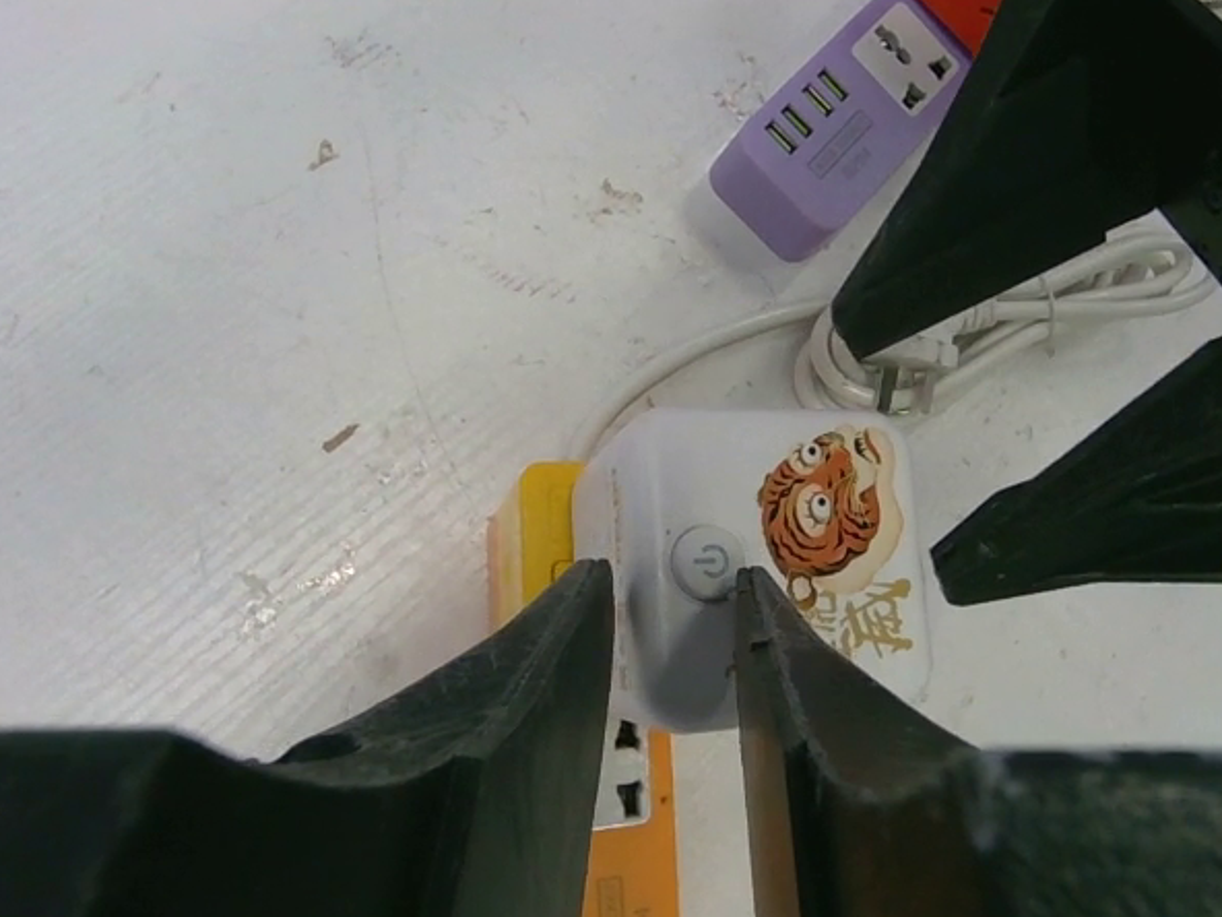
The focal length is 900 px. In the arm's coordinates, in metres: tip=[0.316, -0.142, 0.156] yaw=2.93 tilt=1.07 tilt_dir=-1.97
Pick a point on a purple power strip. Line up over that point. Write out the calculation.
Purple power strip: at (820, 147)
Going straight down, the gripper lands at: (672, 581)
Gap right in the picture ≈ 0.086 m
Gap up in the picture ≈ 0.156 m
Picture right, in the arm's axes = (cos(yaw), sin(yaw)) = (cos(2.93), sin(2.93)) = (-0.978, 0.210)
Picture up, in the arm's axes = (-sin(yaw), cos(yaw)) = (-0.210, -0.978)
Move = gap right × picture right + gap up × picture up = 0.086 × (-0.978, 0.210) + 0.156 × (-0.210, -0.978) = (-0.117, -0.135) m
Goal = tip + move = (0.316, -0.142) + (-0.117, -0.135) = (0.199, -0.277) m
Distance to move = √((-0.117)² + (-0.135)²) = 0.179 m
Lined up to begin with (within 0.02 m)? 0.179 ≥ 0.02, so no
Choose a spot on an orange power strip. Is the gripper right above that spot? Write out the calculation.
Orange power strip: at (535, 535)
Going straight down, the gripper lands at: (672, 581)
Gap right in the picture ≈ -0.015 m
Gap up in the picture ≈ 0.012 m
Picture right, in the arm's axes = (cos(yaw), sin(yaw)) = (cos(2.93), sin(2.93)) = (-0.978, 0.210)
Picture up, in the arm's axes = (-sin(yaw), cos(yaw)) = (-0.210, -0.978)
Move = gap right × picture right + gap up × picture up = -0.015 × (-0.978, 0.210) + 0.012 × (-0.210, -0.978) = (0.012, -0.015) m
Goal = tip + move = (0.316, -0.142) + (0.012, -0.015) = (0.328, -0.157) m
Distance to move = √(0.012² + (-0.015)²) = 0.019 m
Lined up (within 0.02 m)? 0.019 < 0.02, so yes
